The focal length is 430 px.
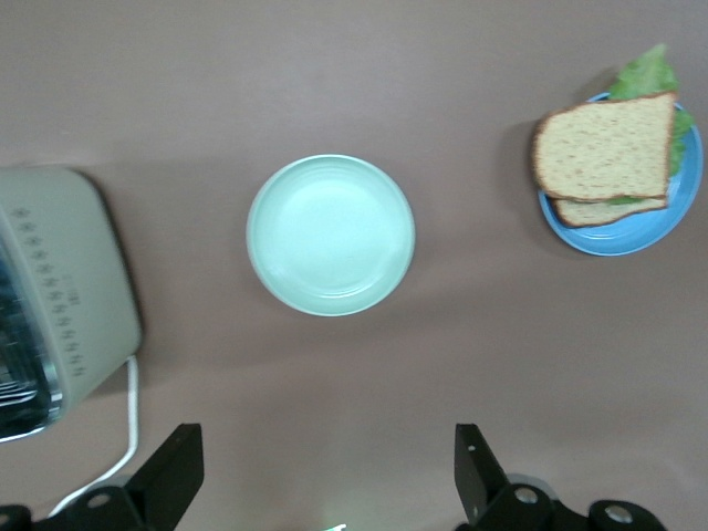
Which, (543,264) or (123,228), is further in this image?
(543,264)

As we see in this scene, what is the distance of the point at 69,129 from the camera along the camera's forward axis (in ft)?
1.632

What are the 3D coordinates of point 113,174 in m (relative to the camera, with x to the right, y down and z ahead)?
(-0.294, -0.115, 0.512)

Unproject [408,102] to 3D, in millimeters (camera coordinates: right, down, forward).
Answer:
(61, -199, 506)

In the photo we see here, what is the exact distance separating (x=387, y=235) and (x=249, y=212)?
0.569ft

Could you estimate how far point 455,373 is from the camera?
59.7cm

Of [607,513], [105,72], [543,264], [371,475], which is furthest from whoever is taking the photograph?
[371,475]

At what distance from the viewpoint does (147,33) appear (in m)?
0.476

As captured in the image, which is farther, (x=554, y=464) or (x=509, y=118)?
(x=554, y=464)

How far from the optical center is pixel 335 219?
53.2cm

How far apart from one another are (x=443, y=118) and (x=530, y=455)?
0.500 metres

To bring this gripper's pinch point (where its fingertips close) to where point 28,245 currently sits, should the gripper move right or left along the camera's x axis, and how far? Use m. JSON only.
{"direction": "left", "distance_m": 0.280}

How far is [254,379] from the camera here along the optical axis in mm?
587

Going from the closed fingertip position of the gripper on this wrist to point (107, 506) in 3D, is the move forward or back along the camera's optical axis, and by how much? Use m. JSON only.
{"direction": "back", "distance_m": 0.064}

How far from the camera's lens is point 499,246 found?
1.820 ft

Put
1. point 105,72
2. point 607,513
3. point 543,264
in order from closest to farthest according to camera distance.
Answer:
point 607,513
point 105,72
point 543,264

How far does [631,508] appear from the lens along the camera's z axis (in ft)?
0.313

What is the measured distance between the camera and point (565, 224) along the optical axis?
531 millimetres

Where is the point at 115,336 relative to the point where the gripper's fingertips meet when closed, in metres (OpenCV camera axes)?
(-0.249, 0.009, 0.292)

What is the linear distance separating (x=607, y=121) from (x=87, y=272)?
1.938ft

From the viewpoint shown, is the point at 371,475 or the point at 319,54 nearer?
the point at 319,54

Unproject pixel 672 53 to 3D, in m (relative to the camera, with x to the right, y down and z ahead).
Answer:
(0.372, -0.256, 0.503)

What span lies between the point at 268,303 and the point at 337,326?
9.7cm

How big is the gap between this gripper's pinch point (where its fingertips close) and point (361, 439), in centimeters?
48.9

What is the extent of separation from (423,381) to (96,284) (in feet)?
1.376

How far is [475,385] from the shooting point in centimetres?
60.3

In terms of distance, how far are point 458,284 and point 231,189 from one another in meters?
0.313
